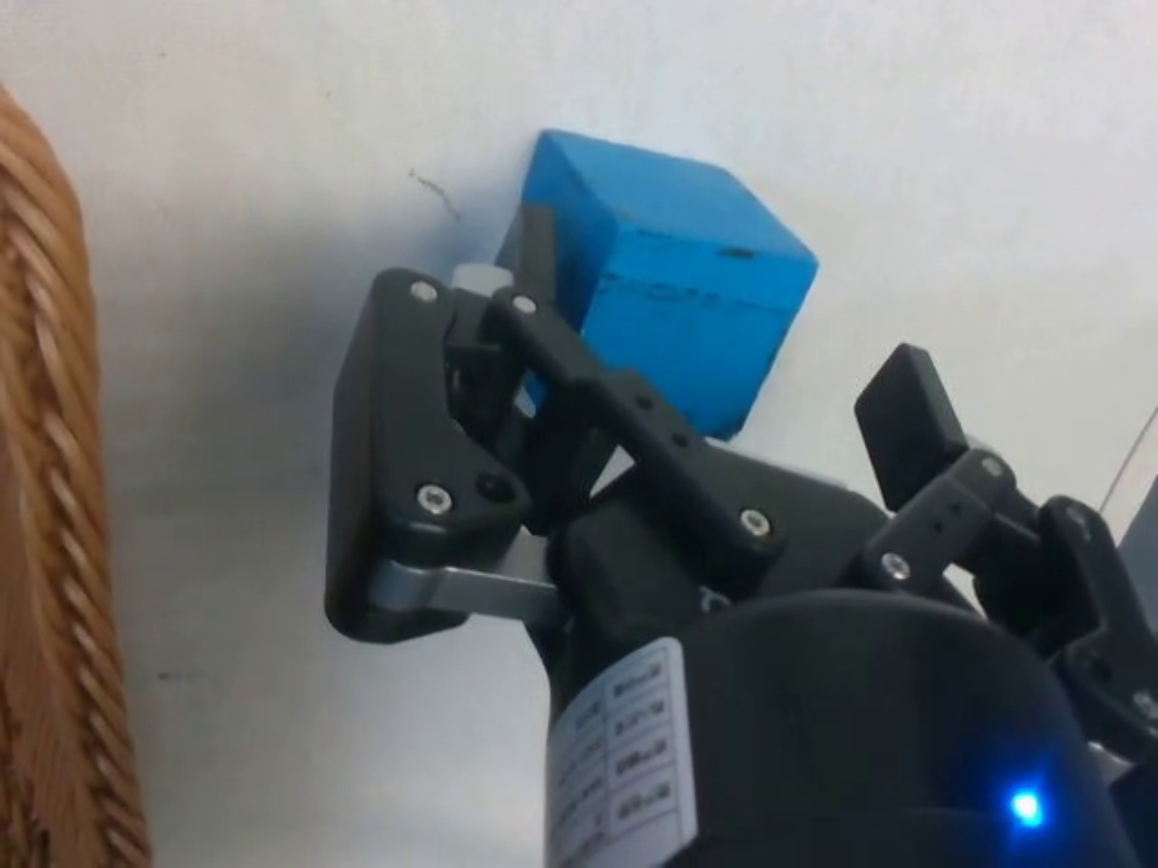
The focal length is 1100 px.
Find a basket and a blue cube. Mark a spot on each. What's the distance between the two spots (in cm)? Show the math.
Basket: at (69, 796), depth ≈ 23.9 cm
Blue cube: at (684, 281), depth ≈ 21.8 cm
Difference across the image ≈ 17.0 cm
Depth difference = 23.9 - 21.8 = 2.1 cm
Straight-line distance = sqrt(difference across the image^2 + depth difference^2) = sqrt(17.0^2 + 2.1^2) = 17.1 cm
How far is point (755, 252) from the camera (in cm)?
21.9
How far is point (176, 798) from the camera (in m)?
0.34
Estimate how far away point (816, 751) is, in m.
0.11
